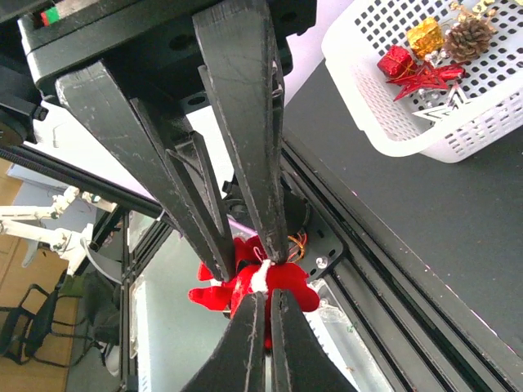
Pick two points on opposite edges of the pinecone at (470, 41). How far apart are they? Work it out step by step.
Real span ≈ 4.3 cm
Edges: (456, 25), (481, 53)
Apparent span = √((481 − 456)² + (53 − 25)²) = 38 px
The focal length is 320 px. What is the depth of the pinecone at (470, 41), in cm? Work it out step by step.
Depth = focal length × real span / apparent span = 320 × 4.3 / 38 = 36.2 cm
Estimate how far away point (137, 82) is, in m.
0.10
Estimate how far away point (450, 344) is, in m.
0.28
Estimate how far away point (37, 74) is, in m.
0.09
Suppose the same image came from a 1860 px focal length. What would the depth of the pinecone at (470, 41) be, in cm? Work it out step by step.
Depth = focal length × real span / apparent span = 1860 × 4.3 / 38 = 210.5 cm
